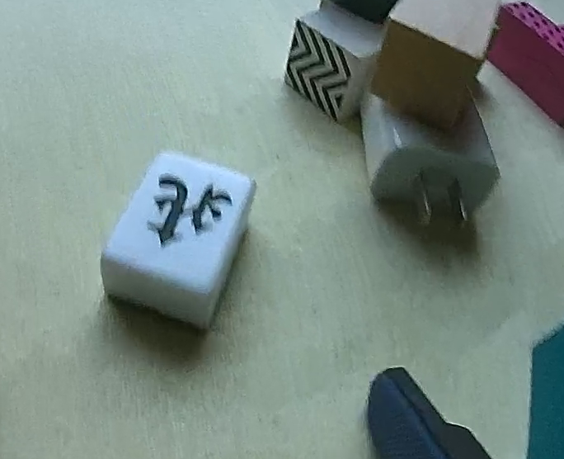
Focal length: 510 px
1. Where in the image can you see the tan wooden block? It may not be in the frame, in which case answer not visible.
column 439, row 43
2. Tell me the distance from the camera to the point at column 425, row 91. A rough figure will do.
14cm
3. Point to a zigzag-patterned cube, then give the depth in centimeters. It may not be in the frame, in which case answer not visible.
column 324, row 68, 17cm
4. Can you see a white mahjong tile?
yep
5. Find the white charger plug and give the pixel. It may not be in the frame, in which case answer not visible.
column 427, row 154
